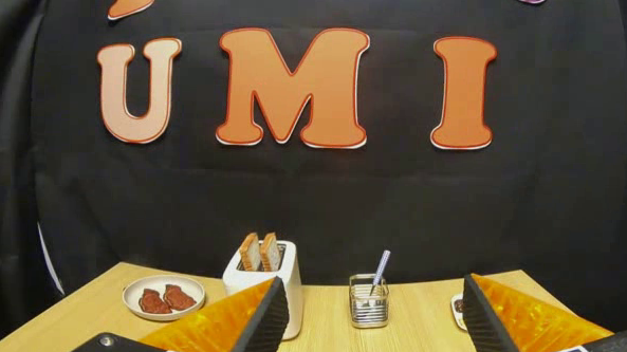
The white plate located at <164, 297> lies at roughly 685mm from the camera.
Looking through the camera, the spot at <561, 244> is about 721mm away.
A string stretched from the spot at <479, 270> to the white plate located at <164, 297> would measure 751mm.
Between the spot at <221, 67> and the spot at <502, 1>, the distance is 725mm.
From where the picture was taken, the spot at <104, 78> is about 821mm away.
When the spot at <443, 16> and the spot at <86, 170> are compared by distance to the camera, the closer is the spot at <443, 16>.
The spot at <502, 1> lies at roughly 667mm from the camera.
